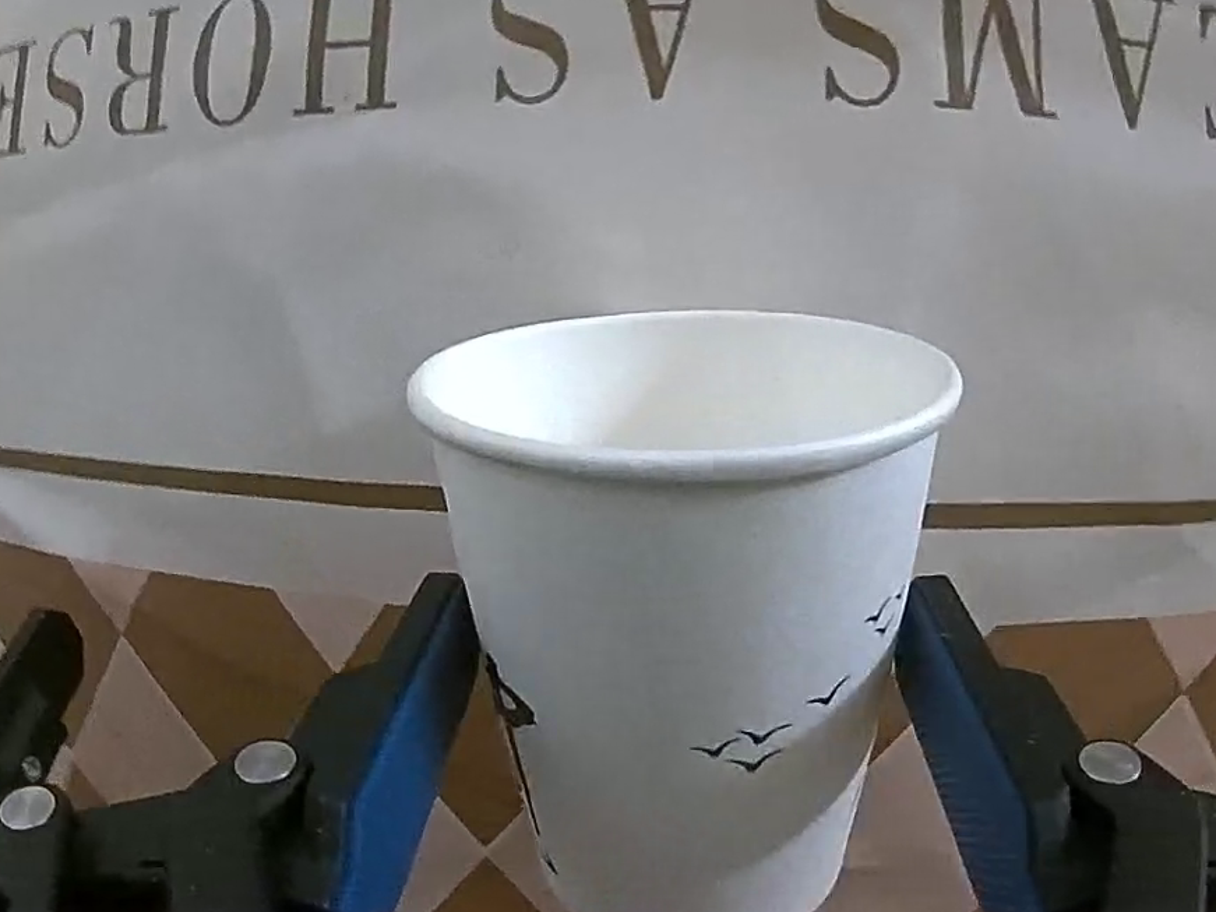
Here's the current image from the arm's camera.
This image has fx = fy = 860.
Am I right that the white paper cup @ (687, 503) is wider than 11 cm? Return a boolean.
False

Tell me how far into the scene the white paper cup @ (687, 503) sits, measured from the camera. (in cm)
7.8 cm.

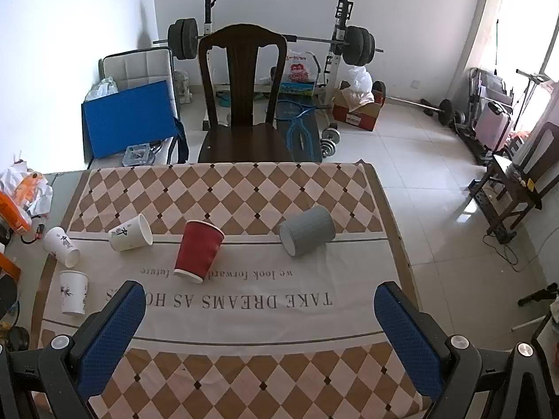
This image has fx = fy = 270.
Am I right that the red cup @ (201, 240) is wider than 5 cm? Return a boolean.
True

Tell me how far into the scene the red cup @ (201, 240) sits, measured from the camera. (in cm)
52.7 cm.

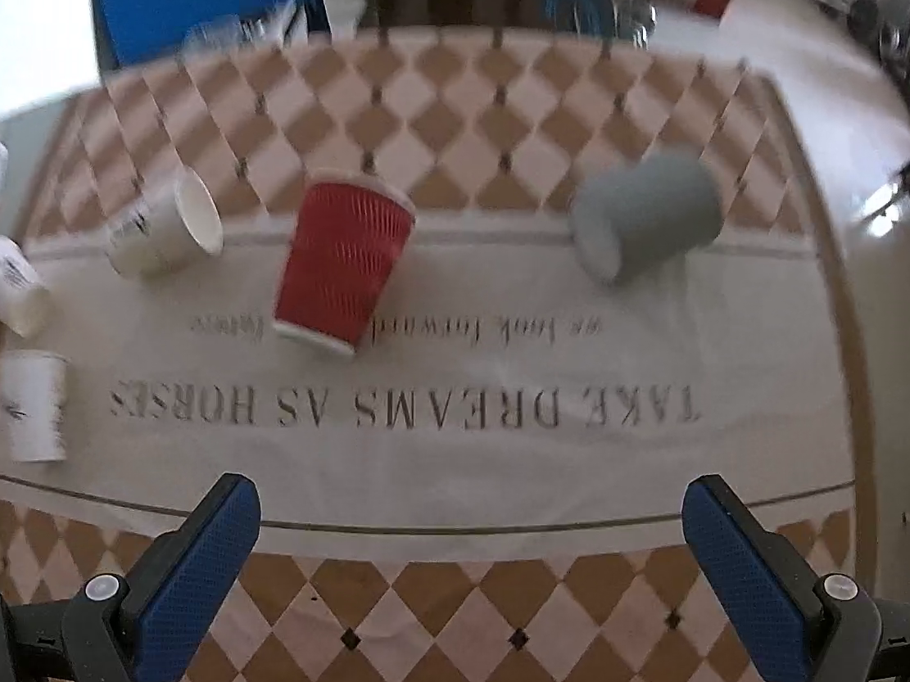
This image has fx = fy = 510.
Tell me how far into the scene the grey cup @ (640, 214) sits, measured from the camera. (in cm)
33.2 cm.

